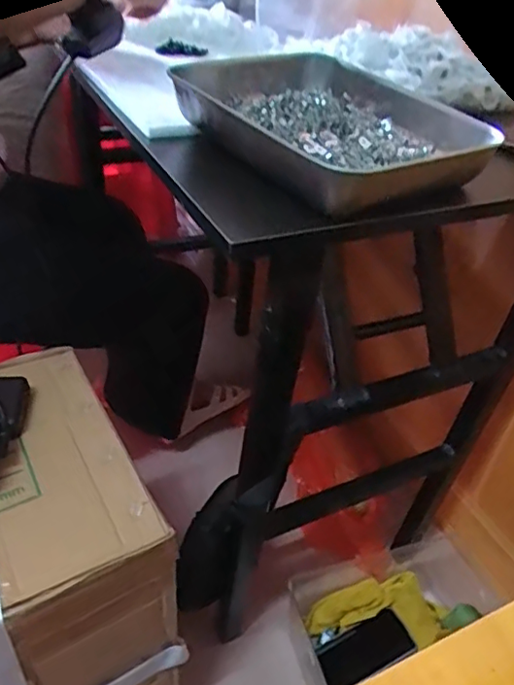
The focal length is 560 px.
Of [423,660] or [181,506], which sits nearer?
[423,660]

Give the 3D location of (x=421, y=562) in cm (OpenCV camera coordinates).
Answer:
(29.7, 39.7, 101.6)

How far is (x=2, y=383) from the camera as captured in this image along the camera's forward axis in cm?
59.5

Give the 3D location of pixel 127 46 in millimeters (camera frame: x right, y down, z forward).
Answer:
(-156, -357, 685)

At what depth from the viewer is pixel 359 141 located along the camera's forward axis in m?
0.52

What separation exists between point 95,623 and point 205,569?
0.22 meters

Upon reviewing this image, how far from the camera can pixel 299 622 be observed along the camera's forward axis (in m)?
0.88

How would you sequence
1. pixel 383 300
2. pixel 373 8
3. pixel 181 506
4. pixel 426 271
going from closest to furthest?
pixel 426 271 < pixel 373 8 < pixel 181 506 < pixel 383 300

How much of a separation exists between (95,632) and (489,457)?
679 millimetres

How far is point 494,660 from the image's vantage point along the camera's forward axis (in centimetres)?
41.1

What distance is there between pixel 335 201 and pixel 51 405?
38.6 cm

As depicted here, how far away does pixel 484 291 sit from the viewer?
2.210ft

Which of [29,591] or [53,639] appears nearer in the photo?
[29,591]

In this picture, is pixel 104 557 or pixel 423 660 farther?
pixel 104 557

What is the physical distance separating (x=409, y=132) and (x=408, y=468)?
17.81 inches

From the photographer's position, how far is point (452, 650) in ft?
1.36

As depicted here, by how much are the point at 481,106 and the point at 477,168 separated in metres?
0.25

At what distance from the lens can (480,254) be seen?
2.101 ft

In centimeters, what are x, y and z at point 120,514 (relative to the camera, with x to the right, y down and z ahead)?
(-12.4, 15.7, 51.2)

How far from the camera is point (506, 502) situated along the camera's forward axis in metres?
0.91

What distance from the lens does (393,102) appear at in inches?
21.70

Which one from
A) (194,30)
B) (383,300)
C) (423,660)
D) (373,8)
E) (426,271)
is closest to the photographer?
(423,660)

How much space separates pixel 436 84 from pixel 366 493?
51.4 centimetres
